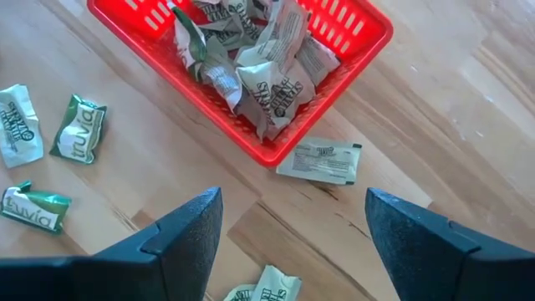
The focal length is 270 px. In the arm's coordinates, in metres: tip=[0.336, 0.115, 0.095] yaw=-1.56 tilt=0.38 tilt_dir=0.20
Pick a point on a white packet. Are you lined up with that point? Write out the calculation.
White packet: at (322, 160)
Spot straight below the gripper: (294, 178)
Error right in the picture ≈ 0.021 m
Error up in the picture ≈ 0.014 m
Picture right, in the arm's axes = (cos(yaw), sin(yaw)) = (cos(-1.56), sin(-1.56)) = (0.011, -1.000)
Picture up, in the arm's axes = (-sin(yaw), cos(yaw)) = (1.000, 0.011)
Move = error right * picture right + error up * picture up = 0.021 * (0.011, -1.000) + 0.014 * (1.000, 0.011) = (0.014, -0.021) m
New position = tip + move = (0.336, 0.115) + (0.014, -0.021) = (0.350, 0.094) m
Distance to move = sqrt(0.014^2 + (-0.021)^2) = 0.025 m
Lined up (within 0.02 m)? 0.025 >= 0.02, so no
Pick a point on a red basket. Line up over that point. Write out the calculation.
Red basket: at (349, 26)
Spot straight below the gripper: (294, 178)
Error right in the picture ≈ 0.035 m
Error up in the picture ≈ 0.102 m
Picture right, in the arm's axes = (cos(yaw), sin(yaw)) = (cos(-1.56), sin(-1.56)) = (0.011, -1.000)
Picture up, in the arm's axes = (-sin(yaw), cos(yaw)) = (1.000, 0.011)
Move = error right * picture right + error up * picture up = 0.035 * (0.011, -1.000) + 0.102 * (1.000, 0.011) = (0.102, -0.034) m
New position = tip + move = (0.336, 0.115) + (0.102, -0.034) = (0.438, 0.081) m
Distance to move = sqrt(0.102^2 + (-0.034)^2) = 0.108 m
Lined up already (within 0.02 m)? 0.108 >= 0.02, so no
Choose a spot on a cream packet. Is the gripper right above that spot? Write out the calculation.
Cream packet: at (277, 288)
Spot straight below the gripper: (294, 178)
Error right in the picture ≈ -0.013 m
Error up in the picture ≈ -0.085 m
Picture right, in the arm's axes = (cos(yaw), sin(yaw)) = (cos(-1.56), sin(-1.56)) = (0.011, -1.000)
Picture up, in the arm's axes = (-sin(yaw), cos(yaw)) = (1.000, 0.011)
Move = error right * picture right + error up * picture up = -0.013 * (0.011, -1.000) + (-0.085) * (1.000, 0.011) = (-0.085, 0.012) m
New position = tip + move = (0.336, 0.115) + (-0.085, 0.012) = (0.251, 0.127) m
Distance to move = sqrt((-0.085)^2 + 0.012^2) = 0.086 m
Lined up (within 0.02 m)? 0.086 >= 0.02, so no
